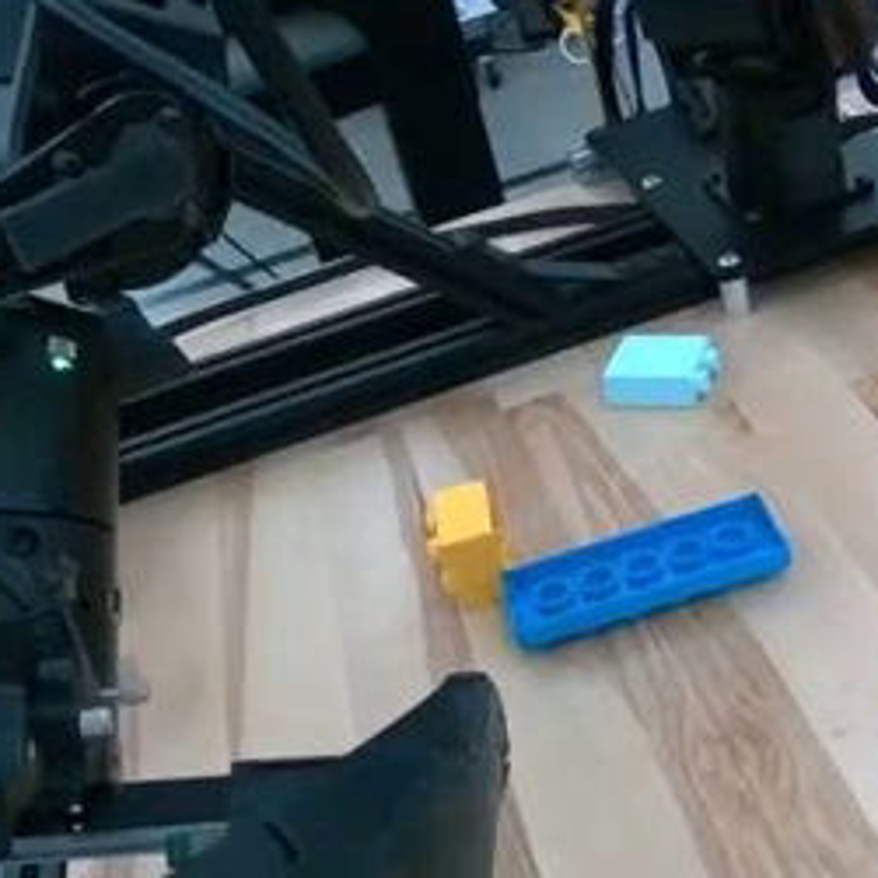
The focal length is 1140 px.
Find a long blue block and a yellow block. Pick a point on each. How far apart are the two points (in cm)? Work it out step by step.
Long blue block: pixel (648, 571), depth ≈ 38.7 cm
Yellow block: pixel (463, 536), depth ≈ 39.3 cm
Offset in the image plane ≈ 6.5 cm
Depth offset = 39.3 - 38.7 = 0.6 cm
Distance = sqrt(offset in the image plane^2 + depth offset^2) = sqrt(6.5^2 + 0.6^2) = 6.5 cm
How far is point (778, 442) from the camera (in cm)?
44.8
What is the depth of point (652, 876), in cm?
31.3
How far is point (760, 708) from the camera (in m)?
0.349
